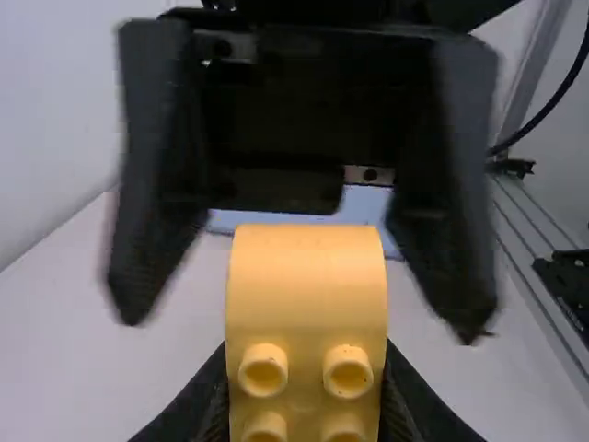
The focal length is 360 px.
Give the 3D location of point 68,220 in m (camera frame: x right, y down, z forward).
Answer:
(-0.362, -0.006, 0.550)

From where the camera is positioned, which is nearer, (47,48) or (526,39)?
(47,48)

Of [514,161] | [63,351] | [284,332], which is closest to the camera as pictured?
[284,332]

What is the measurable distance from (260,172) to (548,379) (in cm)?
41.5

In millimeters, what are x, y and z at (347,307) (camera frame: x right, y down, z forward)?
(9, 16, 71)

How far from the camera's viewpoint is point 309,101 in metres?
0.122

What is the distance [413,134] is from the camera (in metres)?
0.114

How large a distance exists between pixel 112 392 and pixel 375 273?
0.343 meters

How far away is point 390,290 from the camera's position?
0.481 m

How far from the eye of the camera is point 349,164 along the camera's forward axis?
13.7cm

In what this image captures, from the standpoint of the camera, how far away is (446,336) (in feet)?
1.378

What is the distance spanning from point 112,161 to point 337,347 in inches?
27.85

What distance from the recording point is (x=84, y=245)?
50.1 centimetres

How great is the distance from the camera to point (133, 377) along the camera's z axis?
0.338 meters

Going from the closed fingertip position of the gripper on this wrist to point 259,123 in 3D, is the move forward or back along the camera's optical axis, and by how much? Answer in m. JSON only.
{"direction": "forward", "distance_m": 0.032}

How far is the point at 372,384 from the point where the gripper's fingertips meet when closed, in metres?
0.026

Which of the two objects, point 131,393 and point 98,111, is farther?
point 98,111

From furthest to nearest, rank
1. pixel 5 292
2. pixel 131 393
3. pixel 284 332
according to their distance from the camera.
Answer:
pixel 5 292 > pixel 131 393 > pixel 284 332

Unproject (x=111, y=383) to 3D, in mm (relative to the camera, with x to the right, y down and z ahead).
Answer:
(-177, 148, 331)

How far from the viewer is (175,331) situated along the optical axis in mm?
390

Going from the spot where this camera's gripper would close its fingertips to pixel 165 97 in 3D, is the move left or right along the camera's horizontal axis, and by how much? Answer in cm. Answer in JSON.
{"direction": "left", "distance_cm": 3.4}

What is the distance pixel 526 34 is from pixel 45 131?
92.2 cm

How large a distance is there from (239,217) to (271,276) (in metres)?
0.525

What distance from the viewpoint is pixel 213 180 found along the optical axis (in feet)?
0.437

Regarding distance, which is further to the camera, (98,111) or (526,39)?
(526,39)

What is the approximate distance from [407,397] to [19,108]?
0.574 meters

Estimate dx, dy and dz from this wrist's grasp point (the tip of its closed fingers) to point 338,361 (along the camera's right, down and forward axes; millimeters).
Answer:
(6, -9, -27)
